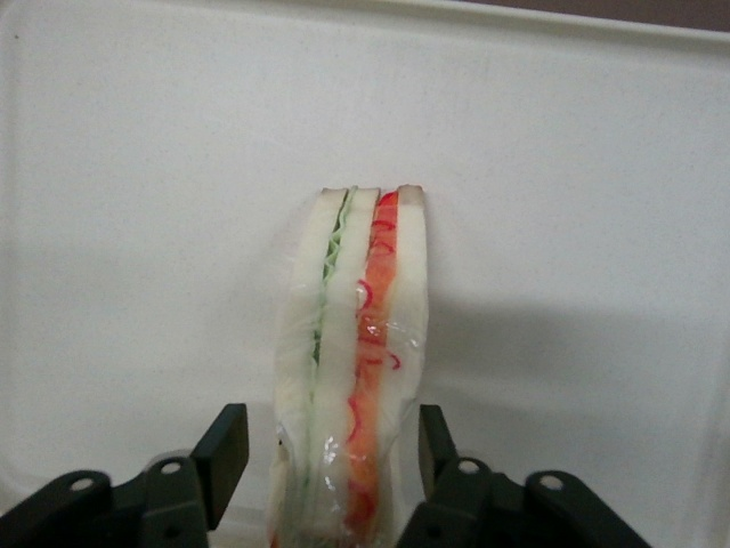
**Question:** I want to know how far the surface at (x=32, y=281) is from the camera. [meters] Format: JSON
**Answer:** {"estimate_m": 0.216}

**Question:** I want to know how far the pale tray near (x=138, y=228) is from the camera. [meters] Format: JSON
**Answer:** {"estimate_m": 0.210}

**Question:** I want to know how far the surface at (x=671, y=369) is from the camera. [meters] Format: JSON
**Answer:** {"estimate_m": 0.207}

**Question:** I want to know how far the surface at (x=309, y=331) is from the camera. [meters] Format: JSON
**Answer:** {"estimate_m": 0.148}

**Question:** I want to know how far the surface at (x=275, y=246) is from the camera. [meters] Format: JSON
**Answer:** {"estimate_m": 0.208}

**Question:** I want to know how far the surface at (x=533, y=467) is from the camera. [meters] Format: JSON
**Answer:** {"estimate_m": 0.215}

